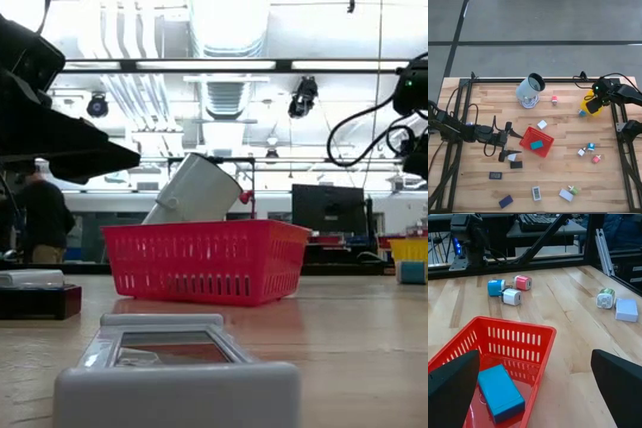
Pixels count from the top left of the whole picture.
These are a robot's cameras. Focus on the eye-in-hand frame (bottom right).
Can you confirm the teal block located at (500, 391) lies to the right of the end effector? No.
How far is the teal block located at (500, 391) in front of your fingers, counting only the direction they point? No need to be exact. 7 cm.
